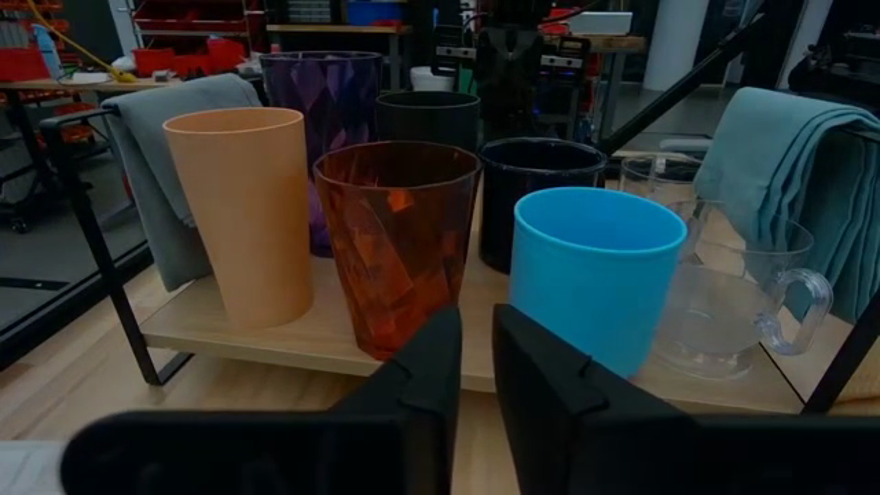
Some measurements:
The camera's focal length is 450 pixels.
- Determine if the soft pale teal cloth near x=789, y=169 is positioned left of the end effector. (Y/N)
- N
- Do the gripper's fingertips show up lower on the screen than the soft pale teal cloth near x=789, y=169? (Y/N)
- Y.
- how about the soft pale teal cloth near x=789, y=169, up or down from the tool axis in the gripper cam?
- Up from the camera's view.
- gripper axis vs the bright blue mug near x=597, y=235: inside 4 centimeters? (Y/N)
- N
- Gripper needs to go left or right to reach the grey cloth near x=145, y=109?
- Pretty sure it's left.
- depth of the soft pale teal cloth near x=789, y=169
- The soft pale teal cloth near x=789, y=169 sits about 25.8 centimeters away.
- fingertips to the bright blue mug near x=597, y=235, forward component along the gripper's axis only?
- About 17.0 centimeters, forward only.
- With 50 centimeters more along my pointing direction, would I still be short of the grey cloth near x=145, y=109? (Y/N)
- N
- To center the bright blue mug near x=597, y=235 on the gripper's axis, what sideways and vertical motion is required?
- In the gripper's own frame, pointing the fingers straight at the bright blue mug near x=597, y=235 calls for a shift of 8.6 centimeters right and 3.1 centimeters down.
